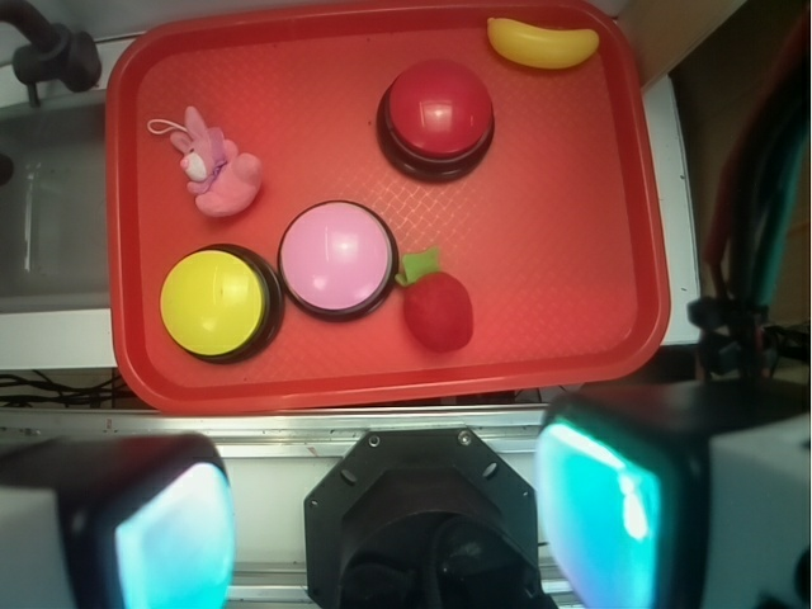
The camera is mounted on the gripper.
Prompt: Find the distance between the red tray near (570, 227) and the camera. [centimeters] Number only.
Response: 32.0

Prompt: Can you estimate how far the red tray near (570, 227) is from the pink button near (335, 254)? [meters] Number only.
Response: 0.183

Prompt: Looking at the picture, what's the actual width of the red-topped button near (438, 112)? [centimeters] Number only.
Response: 7.9

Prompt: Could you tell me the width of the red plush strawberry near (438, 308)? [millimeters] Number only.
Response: 45

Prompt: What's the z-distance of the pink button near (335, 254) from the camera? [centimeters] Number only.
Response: 28.0

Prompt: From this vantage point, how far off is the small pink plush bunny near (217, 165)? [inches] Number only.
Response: 11.3

